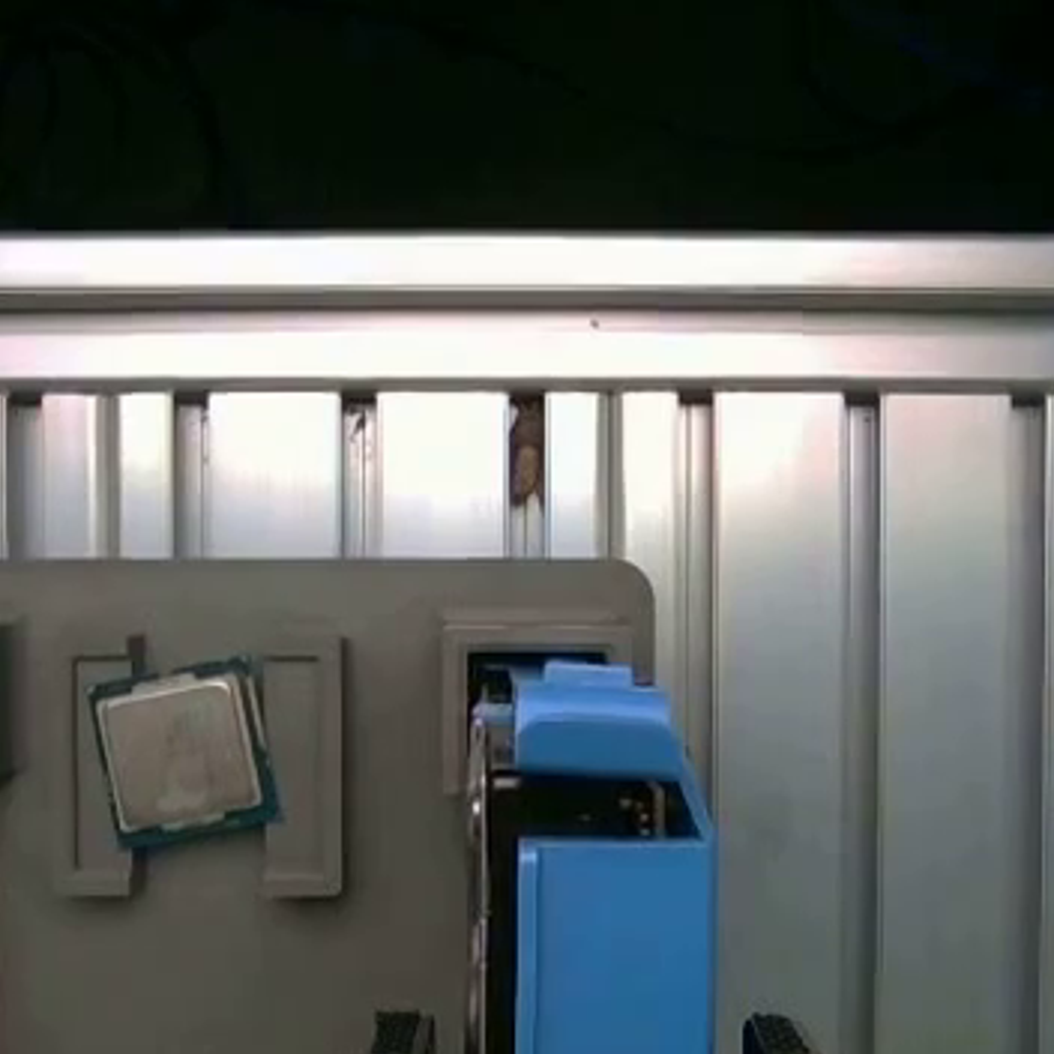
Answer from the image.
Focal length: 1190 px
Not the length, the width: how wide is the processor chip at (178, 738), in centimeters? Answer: 3.7 centimeters.
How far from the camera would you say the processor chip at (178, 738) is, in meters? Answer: 0.261 meters.
